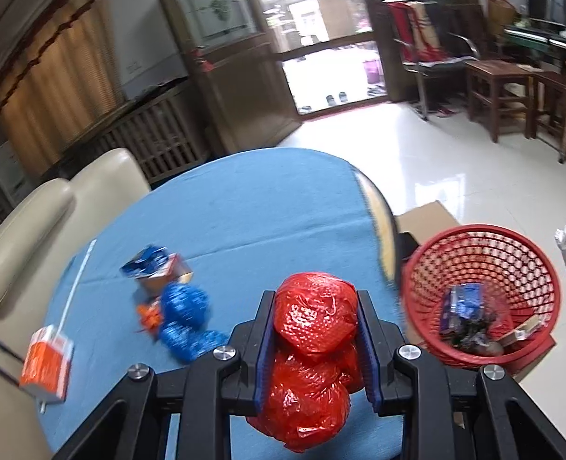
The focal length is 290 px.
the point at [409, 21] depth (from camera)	176.4 centimeters
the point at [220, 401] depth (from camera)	6.0 centimeters
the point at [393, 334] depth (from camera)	8.5 centimeters
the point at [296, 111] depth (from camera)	264.0 centimeters
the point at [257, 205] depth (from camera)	57.1 centimeters
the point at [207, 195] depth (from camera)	69.1 centimeters
